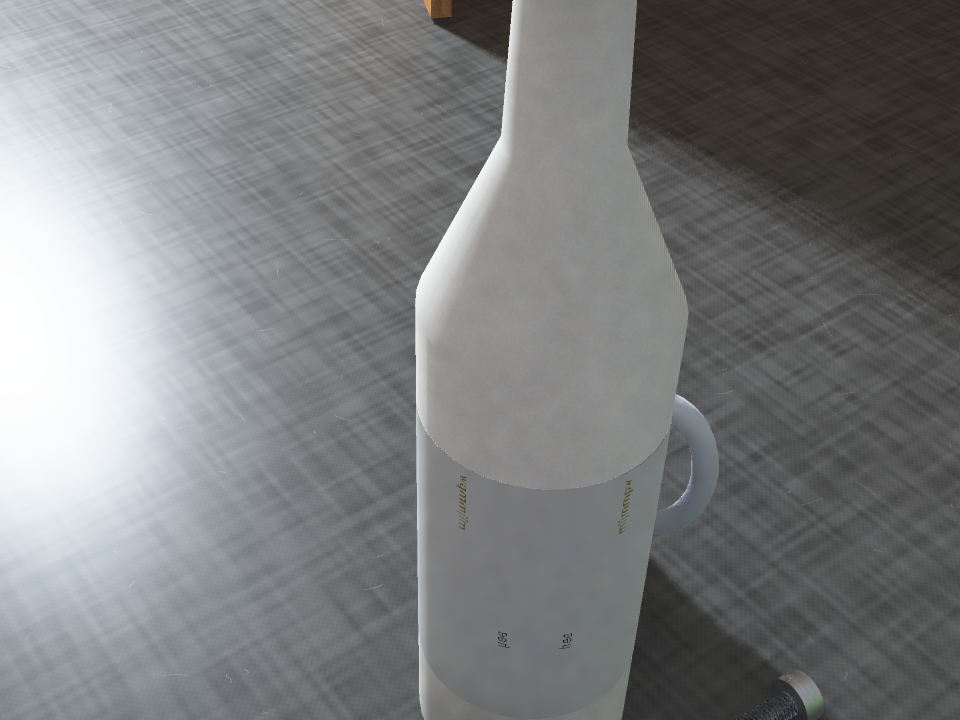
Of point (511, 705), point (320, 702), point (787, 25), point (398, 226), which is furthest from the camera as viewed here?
point (787, 25)

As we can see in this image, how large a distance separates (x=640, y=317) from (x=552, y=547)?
0.08 m

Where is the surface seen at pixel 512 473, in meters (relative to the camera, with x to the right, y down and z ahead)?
(0.009, 0.031, 0.359)

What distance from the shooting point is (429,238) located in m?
0.70

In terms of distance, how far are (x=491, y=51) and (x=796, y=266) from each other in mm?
278

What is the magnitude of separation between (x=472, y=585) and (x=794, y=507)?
21.4 cm

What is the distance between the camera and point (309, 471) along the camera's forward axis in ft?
1.88

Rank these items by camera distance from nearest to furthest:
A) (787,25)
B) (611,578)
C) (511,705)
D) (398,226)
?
(611,578) → (511,705) → (398,226) → (787,25)

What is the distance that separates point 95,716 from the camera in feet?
1.56

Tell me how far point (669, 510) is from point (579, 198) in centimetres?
21.5

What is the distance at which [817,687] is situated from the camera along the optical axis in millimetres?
472

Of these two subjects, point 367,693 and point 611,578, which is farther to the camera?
point 367,693

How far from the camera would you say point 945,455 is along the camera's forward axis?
1.931ft

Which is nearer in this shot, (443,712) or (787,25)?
(443,712)

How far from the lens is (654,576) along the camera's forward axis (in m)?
0.53

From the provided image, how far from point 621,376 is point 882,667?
228mm

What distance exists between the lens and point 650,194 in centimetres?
74.0

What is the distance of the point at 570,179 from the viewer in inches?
12.64

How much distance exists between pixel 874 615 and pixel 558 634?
0.17m

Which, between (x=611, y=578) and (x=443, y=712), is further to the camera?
(x=443, y=712)

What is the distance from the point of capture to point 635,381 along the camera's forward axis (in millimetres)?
344

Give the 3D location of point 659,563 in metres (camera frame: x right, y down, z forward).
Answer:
(0.073, 0.083, 0.537)

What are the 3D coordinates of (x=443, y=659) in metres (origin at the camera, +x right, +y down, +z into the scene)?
(-0.012, 0.099, 0.435)
